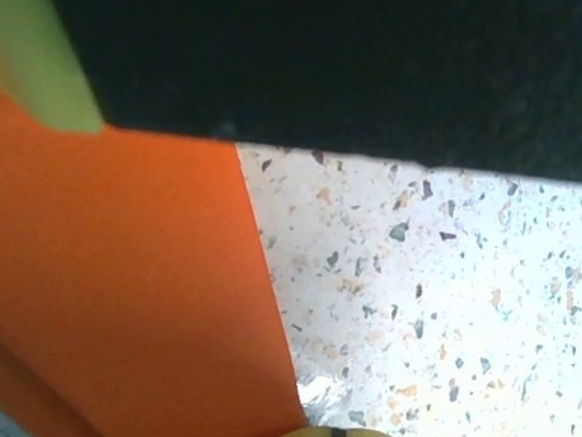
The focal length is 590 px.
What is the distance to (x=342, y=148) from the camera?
3.1cm

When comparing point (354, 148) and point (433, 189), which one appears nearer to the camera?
point (354, 148)

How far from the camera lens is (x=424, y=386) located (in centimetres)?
10.7

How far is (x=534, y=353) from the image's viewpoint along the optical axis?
124 millimetres

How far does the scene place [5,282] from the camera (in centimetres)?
6.8

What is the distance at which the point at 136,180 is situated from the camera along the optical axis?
0.073m

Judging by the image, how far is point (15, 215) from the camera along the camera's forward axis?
0.068 metres

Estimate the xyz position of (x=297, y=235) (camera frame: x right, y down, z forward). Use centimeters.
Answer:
(0.1, 0.3, 9.1)

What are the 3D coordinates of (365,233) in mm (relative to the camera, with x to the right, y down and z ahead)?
(13, 3, 99)

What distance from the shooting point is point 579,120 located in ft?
0.086

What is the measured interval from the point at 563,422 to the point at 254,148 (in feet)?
0.325

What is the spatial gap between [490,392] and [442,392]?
0.014 metres

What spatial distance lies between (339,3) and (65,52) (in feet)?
0.052

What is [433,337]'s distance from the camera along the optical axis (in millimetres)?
107

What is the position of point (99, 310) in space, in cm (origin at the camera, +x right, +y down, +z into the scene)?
(-2.3, 1.1, 7.3)

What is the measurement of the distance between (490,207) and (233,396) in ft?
0.209

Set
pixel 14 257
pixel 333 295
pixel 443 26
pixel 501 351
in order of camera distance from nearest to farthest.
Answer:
pixel 443 26 → pixel 14 257 → pixel 333 295 → pixel 501 351

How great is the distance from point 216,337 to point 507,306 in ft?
0.219

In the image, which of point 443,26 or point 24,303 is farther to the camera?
point 24,303

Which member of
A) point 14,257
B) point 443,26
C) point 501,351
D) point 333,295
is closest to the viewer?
point 443,26

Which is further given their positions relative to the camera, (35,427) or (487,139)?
(35,427)

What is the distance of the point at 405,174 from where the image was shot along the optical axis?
0.103 meters
